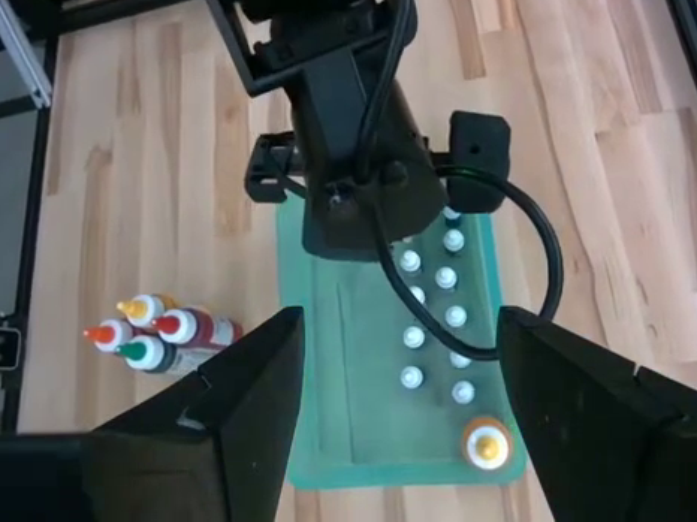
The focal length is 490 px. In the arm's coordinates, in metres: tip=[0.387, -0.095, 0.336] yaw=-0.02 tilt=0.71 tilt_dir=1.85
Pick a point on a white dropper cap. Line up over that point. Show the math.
White dropper cap: pixel (455, 314)
Spot straight below the gripper: (473, 387)
Error right in the picture ≈ -0.010 m
Error up in the picture ≈ 0.058 m
Picture right, in the arm's axes = (cos(yaw), sin(yaw)) = (cos(-0.02), sin(-0.02)) = (1.000, -0.020)
Picture up, in the arm's axes = (-sin(yaw), cos(yaw)) = (0.020, 1.000)
Move = error right × picture right + error up × picture up = -0.010 × (1.000, -0.020) + 0.058 × (0.020, 1.000) = (-0.009, 0.058) m
Goal = tip + move = (0.387, -0.095) + (-0.009, 0.058) = (0.378, -0.037) m
Distance to move = √((-0.009)² + 0.058²) = 0.059 m
Lined up before the move (within 0.02 m)? 0.059 ≥ 0.02, so no
